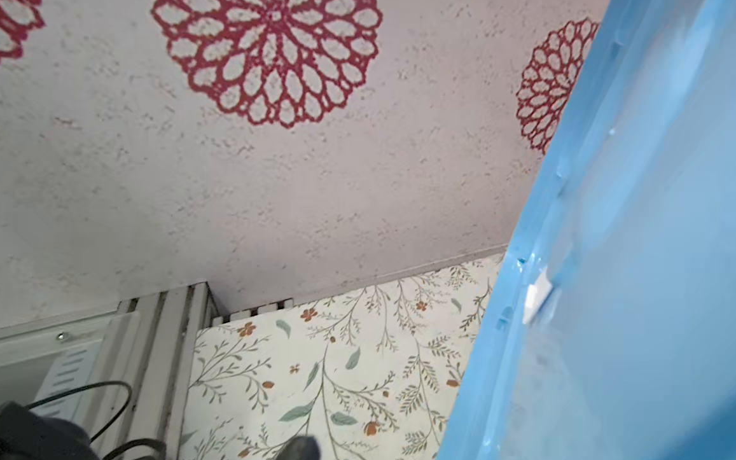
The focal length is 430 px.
dist the surface at [340, 364] to the surface at [49, 22] ... 37.2 cm
the surface at [340, 364] z distance from camera ... 42.3 cm
measured depth of the surface at [245, 369] ... 43.5 cm
the surface at [329, 184] vs the surface at [18, 12] farther ... the surface at [329, 184]
further back: the surface at [49, 22] or the surface at [532, 5] ... the surface at [532, 5]
